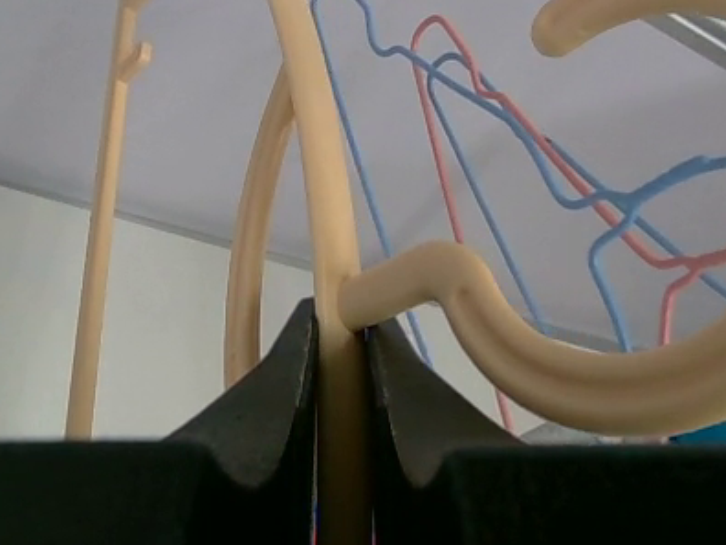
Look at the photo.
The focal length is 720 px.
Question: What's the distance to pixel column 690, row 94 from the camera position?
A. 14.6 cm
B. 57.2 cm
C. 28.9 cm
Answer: B.

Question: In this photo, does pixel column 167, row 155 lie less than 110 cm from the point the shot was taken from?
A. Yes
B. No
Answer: A.

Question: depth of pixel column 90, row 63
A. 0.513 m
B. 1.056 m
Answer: A.

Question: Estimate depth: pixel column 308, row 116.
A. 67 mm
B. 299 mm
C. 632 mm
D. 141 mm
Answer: D.

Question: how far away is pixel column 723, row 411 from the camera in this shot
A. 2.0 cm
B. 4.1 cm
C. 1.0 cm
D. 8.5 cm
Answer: D.

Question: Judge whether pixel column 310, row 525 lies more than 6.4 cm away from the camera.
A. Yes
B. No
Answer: A.

